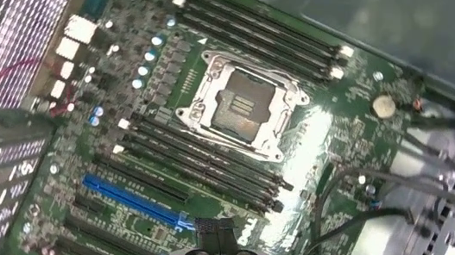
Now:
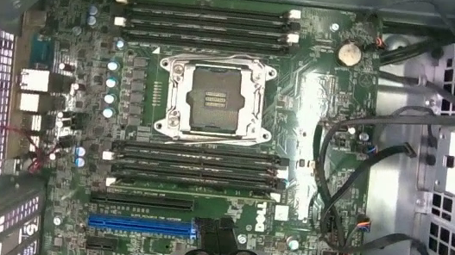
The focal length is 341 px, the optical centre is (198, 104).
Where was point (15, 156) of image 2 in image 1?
[36, 94]
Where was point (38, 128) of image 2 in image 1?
[66, 76]
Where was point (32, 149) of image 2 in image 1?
[53, 93]
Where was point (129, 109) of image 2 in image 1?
[157, 87]
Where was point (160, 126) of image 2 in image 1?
[181, 113]
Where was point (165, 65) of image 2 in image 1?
[206, 57]
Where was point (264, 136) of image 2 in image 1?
[277, 156]
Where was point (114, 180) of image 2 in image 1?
[122, 149]
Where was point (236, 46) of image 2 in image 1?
[279, 62]
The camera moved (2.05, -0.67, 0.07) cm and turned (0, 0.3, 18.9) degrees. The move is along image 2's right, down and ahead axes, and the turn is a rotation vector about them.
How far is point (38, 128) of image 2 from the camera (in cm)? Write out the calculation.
In image 1: (66, 76)
Lens distortion: small
Without the rotation = (66, 76) rotated by (0, -0.3, -18.9) degrees = (62, 121)
Parallax in x = 62 - 38 = 24 px
Pixels from centre = 62 - 198 = -136 px
Depth = (focal length * move right - pixels from centre * move ahead) / parallax = (341 * 2.05 - (-136) * 0.07) / 24 = (699.05 - (-9.52)) / 24 = 708.57 / 24 = 29.5 cm
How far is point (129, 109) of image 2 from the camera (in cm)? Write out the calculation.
In image 1: (157, 87)
Lens distortion: small
Without the rotation = (157, 87) rotated by (0, -0.3, -18.9) degrees = (152, 101)
Parallax in x = 152 - 129 = 23 px
Pixels from centre = 152 - 198 = -46 px
Depth = (focal length * move right - pixels from centre * move ahead) / parallax = (341 * 2.05 - (-46) * 0.07) / 23 = (699.05 - (-3.22)) / 23 = 702.27 / 23 = 30.5 cm
